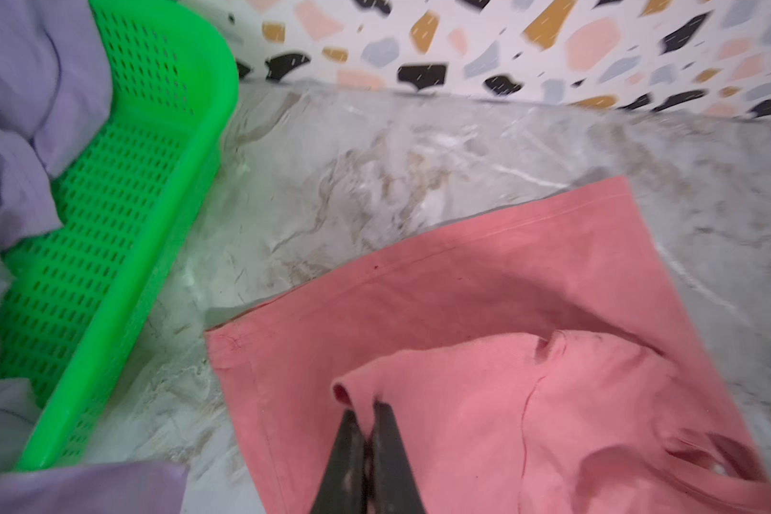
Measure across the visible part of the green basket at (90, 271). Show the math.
True size ~ 25.9 cm
Edges: (33, 469), (174, 2)
Apparent size = sqrt((174 - 33)**2 + (469 - 2)**2) = 488 px
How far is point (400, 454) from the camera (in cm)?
7.2
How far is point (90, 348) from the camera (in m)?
0.154
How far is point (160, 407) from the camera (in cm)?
23.2
